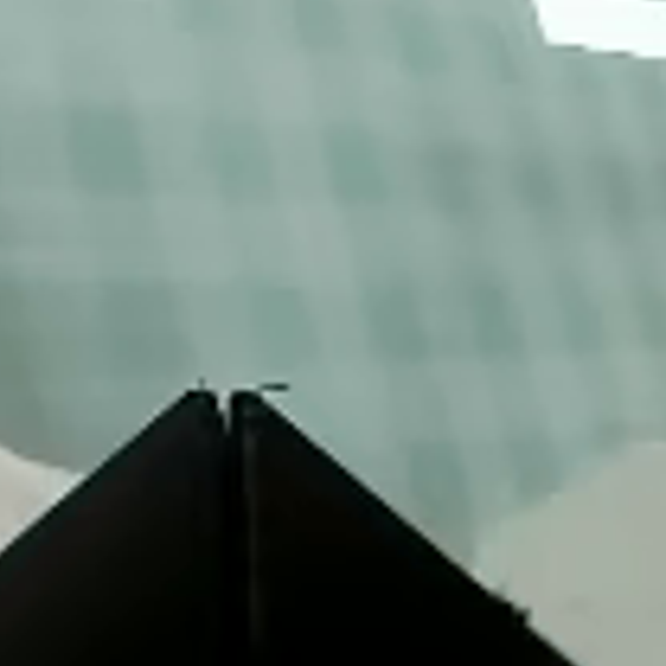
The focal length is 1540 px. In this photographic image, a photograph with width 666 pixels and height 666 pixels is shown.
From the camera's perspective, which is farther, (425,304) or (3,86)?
(425,304)

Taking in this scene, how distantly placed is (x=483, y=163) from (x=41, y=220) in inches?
11.89

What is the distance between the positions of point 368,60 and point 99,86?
185 millimetres

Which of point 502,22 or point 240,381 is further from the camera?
point 502,22

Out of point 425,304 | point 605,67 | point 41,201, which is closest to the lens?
point 41,201

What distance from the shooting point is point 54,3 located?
2.060ft

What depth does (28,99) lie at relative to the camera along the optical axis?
603 mm

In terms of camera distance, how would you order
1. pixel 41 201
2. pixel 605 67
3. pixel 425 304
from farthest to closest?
1. pixel 605 67
2. pixel 425 304
3. pixel 41 201

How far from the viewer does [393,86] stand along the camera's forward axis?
78.2 centimetres

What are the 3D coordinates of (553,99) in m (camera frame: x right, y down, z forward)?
(0.128, -0.135, 0.891)

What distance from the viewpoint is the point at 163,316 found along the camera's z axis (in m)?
0.623

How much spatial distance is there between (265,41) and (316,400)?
0.174 metres

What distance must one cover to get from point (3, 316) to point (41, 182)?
0.203 feet

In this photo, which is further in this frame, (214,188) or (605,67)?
(605,67)

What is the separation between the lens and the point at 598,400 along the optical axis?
0.826 meters

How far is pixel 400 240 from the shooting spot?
747mm

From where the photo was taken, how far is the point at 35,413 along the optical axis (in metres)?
0.564

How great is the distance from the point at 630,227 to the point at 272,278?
1.012 feet

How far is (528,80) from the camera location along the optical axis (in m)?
0.876

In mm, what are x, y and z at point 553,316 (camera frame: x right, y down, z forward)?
(116, -9, 821)

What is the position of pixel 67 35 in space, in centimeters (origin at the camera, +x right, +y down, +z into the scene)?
(-11.0, -12.4, 62.8)

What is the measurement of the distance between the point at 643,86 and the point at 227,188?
0.399m

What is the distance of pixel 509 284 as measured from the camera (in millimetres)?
800
